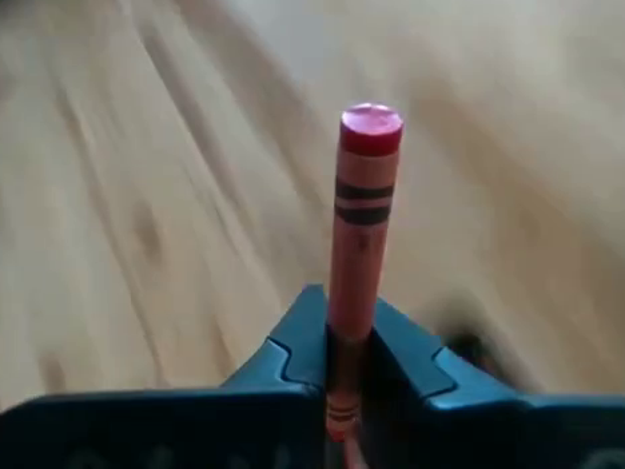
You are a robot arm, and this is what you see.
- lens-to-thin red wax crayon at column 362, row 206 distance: 0.07 m
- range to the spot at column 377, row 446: 0.08 m
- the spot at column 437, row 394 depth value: 0.06 m
